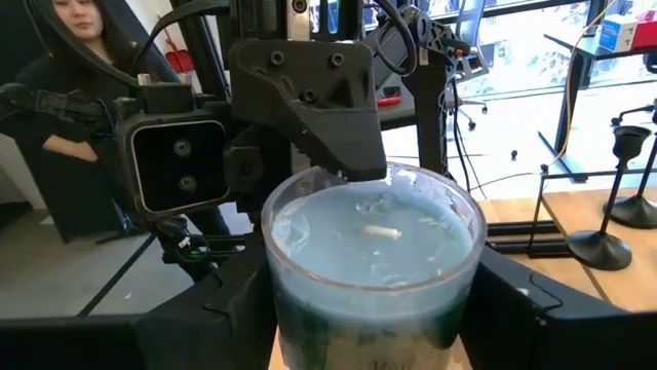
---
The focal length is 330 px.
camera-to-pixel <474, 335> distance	0.08 m
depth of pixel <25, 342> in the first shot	0.03 m
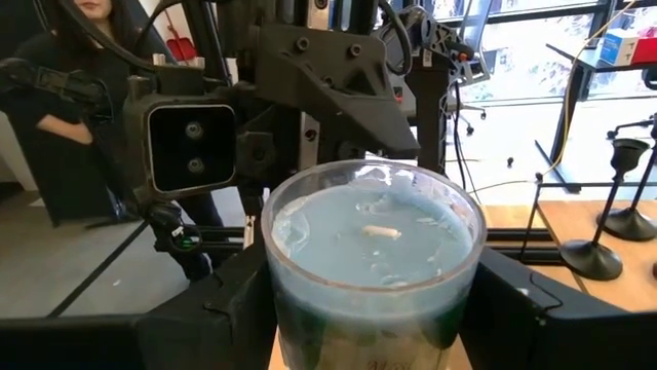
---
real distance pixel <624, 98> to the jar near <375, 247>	4.15 m
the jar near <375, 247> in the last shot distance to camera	0.08 m
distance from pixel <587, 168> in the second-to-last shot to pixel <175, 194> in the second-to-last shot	2.76 m
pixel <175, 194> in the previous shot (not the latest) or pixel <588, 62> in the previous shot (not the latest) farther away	Pixel <588, 62> in the previous shot (not the latest)
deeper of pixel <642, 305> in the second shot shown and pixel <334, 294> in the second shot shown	Pixel <642, 305> in the second shot shown
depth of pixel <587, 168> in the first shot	2.25 m
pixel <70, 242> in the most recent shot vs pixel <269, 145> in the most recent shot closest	Pixel <269, 145> in the most recent shot
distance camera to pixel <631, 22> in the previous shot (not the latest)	1.71 m
